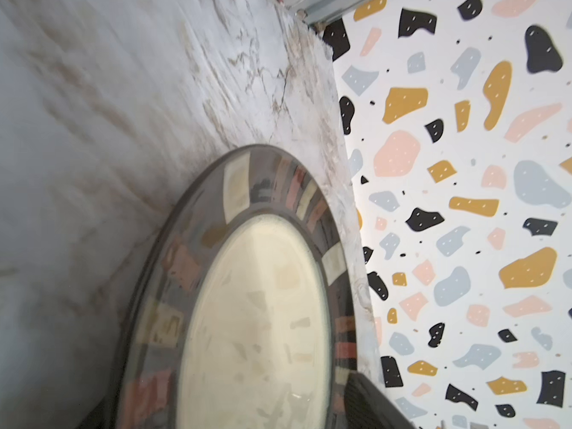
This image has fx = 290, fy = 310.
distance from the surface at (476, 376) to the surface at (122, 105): 22.1 inches
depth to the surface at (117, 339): 3.5 inches
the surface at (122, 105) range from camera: 4.1 inches
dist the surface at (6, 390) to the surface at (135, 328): 1.5 inches
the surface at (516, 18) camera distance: 14.3 inches
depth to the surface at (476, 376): 18.3 inches
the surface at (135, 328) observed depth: 2.6 inches
